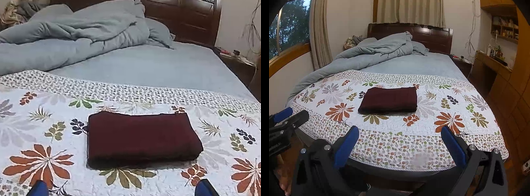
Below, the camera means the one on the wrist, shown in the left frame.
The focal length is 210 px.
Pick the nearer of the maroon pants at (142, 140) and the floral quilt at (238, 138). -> The maroon pants.
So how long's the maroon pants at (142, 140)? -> 31.9 cm.
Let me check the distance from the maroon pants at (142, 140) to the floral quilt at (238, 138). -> 37.8 cm.
